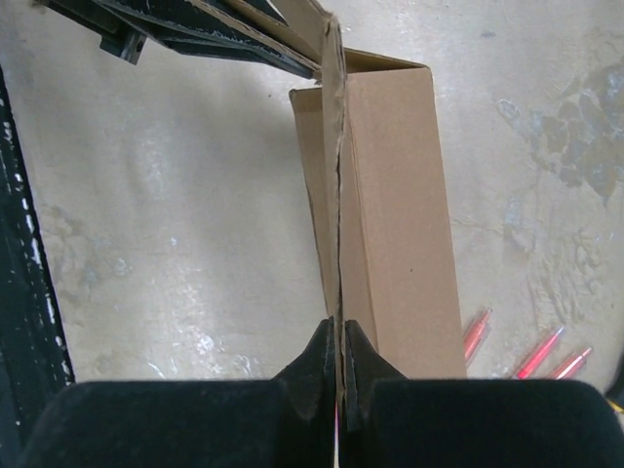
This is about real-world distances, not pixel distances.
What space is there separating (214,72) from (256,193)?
9.8cm

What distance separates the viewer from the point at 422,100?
187 mm

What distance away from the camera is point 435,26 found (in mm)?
323

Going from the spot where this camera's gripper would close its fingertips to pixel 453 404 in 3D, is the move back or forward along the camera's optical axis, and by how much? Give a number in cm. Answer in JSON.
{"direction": "back", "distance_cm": 11.5}

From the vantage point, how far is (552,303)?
0.316 meters

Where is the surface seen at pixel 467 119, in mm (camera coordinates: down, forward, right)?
(-89, 321, 121)

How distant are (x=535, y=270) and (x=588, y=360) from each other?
3.29 inches

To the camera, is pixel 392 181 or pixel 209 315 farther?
pixel 209 315

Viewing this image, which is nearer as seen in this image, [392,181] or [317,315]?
[392,181]

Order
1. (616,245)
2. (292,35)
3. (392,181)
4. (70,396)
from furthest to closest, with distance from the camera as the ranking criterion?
1. (616,245)
2. (292,35)
3. (392,181)
4. (70,396)

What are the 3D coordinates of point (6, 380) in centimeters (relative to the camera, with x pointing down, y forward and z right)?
(10.9, 32.9, -22.6)

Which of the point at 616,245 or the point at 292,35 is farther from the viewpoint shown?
the point at 616,245

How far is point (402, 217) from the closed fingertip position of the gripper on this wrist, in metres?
0.069

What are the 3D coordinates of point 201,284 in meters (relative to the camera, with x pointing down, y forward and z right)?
(0.038, 0.329, -0.083)

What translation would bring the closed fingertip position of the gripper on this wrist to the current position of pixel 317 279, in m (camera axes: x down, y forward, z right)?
(0.007, 0.178, -0.006)

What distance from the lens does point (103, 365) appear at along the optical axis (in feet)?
1.089

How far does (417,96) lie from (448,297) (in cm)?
9.7

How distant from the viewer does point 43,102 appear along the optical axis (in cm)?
33.5

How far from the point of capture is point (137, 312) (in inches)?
13.02

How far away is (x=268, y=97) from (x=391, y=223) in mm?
179

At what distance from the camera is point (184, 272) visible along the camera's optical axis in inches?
12.97

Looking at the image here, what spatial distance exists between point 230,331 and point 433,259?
186 millimetres

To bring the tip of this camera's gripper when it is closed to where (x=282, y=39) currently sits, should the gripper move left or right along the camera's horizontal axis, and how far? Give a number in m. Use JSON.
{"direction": "left", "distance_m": 0.025}

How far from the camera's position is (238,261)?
0.328 meters

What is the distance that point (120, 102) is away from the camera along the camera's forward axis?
0.333 m

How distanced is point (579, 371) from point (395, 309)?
0.211 metres

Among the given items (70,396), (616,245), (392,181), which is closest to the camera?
(70,396)
